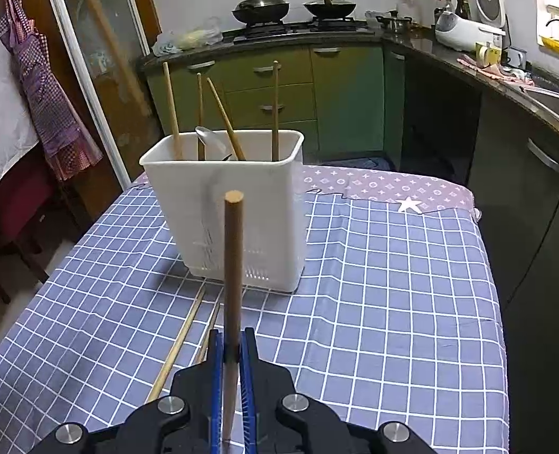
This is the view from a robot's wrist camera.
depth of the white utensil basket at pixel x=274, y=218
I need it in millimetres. 277
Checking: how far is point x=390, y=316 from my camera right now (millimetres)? 309
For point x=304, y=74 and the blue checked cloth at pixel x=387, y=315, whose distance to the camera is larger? point x=304, y=74
